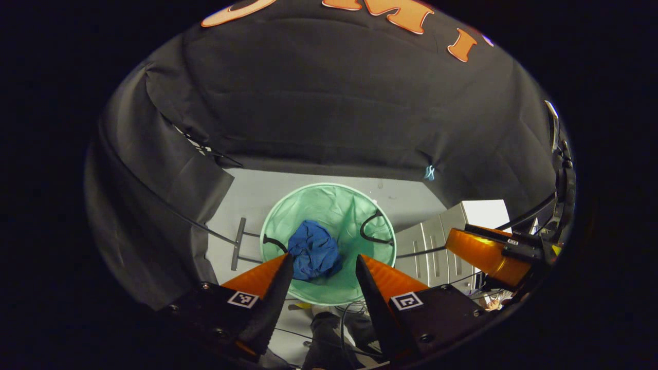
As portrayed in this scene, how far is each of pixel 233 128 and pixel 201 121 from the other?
0.186 metres

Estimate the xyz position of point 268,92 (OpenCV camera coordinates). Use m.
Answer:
(-0.209, -0.385, 0.458)

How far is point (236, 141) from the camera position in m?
0.699

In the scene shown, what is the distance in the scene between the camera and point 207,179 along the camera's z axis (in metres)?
0.773

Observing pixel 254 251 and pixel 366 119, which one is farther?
pixel 254 251

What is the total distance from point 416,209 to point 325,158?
32.37 inches

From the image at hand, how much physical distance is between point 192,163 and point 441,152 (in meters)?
1.348

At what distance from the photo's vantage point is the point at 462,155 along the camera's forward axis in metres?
0.664

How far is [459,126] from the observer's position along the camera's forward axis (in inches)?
21.26

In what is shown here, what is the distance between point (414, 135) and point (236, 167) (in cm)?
106.3

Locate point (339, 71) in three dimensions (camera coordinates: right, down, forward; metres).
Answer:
(0.035, -0.418, 0.389)

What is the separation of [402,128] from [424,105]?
17.4cm

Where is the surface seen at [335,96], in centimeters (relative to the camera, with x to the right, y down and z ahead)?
(2.7, -36.9, 49.8)

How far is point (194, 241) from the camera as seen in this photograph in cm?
63.1

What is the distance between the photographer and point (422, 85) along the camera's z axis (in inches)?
16.14

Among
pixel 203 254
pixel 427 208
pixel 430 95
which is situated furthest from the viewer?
pixel 427 208

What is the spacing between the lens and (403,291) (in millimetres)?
78

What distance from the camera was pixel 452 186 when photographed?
35.21 inches

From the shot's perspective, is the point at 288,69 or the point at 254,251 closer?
the point at 288,69

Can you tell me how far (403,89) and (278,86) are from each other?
447 mm

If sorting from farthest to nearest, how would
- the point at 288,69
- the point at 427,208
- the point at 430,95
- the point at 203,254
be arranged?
1. the point at 427,208
2. the point at 203,254
3. the point at 430,95
4. the point at 288,69

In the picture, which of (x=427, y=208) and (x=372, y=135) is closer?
(x=372, y=135)

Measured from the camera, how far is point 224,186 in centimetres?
92.4
